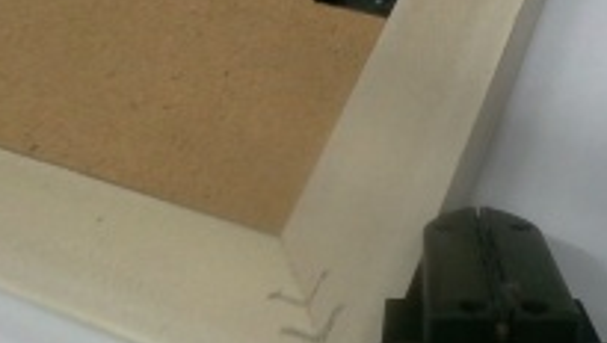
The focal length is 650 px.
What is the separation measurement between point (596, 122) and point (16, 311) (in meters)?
0.14

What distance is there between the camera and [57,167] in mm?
173

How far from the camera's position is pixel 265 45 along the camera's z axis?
0.592 feet

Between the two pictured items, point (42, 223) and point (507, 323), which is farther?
point (42, 223)

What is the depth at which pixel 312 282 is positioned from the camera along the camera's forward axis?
4.85 inches

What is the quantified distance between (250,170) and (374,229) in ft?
0.14

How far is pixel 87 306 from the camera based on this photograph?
13.6cm

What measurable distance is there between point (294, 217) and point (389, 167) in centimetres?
2.3

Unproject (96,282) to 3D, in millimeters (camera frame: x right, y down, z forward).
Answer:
(-42, 23, 140)

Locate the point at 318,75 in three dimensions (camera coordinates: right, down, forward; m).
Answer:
(0.005, -0.024, 0.170)

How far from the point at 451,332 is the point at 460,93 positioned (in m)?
0.08

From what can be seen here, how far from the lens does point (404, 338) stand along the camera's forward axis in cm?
8.5

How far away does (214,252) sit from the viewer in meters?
0.14

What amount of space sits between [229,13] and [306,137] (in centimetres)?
5.0

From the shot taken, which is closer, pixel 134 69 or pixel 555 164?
pixel 555 164

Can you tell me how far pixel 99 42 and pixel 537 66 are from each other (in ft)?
0.40

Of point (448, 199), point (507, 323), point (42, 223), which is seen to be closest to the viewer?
point (507, 323)

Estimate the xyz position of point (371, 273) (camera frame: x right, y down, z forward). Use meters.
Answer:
(0.013, 0.019, 0.117)

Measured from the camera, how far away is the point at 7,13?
0.705 ft

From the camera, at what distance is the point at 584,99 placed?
14.8 centimetres

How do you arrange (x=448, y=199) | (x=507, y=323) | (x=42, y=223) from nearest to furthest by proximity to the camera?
(x=507, y=323)
(x=448, y=199)
(x=42, y=223)

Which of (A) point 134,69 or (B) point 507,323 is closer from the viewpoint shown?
(B) point 507,323

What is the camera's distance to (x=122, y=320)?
0.13 meters
